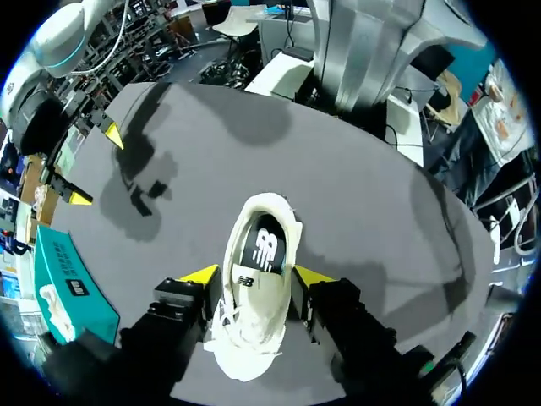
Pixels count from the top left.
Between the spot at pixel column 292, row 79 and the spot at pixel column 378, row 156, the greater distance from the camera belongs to the spot at pixel column 292, row 79.
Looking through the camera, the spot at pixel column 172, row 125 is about 0.36 m away.
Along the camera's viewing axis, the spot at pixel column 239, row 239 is 0.21 m out.
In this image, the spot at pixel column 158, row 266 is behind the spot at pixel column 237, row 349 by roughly 0.10 m.
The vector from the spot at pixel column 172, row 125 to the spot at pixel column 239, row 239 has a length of 0.34 m.
